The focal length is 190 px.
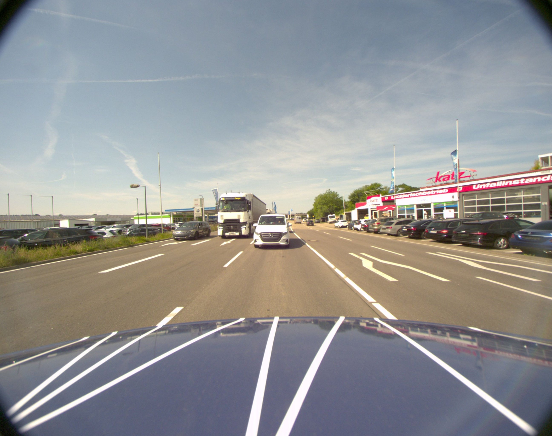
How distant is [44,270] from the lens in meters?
6.96

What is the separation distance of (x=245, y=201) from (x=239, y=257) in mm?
7871

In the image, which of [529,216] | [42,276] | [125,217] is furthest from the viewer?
[125,217]

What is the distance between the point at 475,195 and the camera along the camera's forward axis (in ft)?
75.6

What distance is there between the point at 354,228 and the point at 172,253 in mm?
22562

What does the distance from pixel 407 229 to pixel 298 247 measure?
382 inches

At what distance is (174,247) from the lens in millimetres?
12067

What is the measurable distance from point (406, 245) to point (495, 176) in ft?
76.5

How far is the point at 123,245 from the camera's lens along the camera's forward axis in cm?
1134

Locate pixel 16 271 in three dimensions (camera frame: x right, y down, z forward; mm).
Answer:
(-8920, 1762, 6635)

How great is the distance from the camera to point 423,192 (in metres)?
25.4

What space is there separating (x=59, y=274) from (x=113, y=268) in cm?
139

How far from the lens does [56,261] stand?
7983 mm

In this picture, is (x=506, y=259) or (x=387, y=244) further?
(x=387, y=244)

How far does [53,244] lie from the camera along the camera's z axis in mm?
8259

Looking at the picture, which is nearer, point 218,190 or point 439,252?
point 439,252

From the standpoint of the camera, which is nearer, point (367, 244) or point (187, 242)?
point (367, 244)

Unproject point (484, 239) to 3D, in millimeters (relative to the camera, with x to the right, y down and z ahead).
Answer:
(10088, 931, 9413)

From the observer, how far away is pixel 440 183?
29733 millimetres

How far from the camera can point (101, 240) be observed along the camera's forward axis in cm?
1144

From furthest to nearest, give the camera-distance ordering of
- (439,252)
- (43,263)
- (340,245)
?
1. (340,245)
2. (439,252)
3. (43,263)

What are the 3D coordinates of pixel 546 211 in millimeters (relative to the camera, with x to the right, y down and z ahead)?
(22891, -780, 16489)

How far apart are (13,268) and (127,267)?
3.56 meters
